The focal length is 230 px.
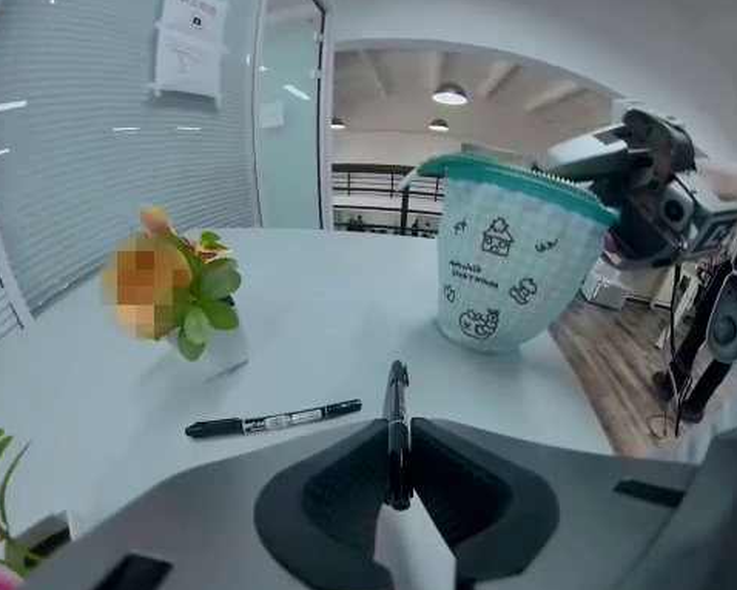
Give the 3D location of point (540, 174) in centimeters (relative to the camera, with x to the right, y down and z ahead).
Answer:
(11.3, -8.3, 12.2)

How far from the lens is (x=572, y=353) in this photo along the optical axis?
1182mm

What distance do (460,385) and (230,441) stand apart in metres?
0.197

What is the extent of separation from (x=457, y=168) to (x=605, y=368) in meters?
1.785

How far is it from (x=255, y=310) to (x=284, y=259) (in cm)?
18.6

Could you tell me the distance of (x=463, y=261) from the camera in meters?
0.189

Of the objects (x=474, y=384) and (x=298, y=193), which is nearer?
(x=474, y=384)

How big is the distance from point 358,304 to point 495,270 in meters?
0.188

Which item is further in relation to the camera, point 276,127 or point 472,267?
point 276,127

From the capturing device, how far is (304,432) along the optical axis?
0.516ft

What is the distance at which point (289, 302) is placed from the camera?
1.040ft

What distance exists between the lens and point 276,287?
0.357 m

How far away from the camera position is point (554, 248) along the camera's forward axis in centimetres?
13.4

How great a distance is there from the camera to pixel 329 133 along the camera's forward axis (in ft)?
5.988

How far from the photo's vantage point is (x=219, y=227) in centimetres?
94.3

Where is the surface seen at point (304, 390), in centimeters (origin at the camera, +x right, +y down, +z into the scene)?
(-5.7, 8.2, 19.1)

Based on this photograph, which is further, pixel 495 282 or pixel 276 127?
pixel 276 127
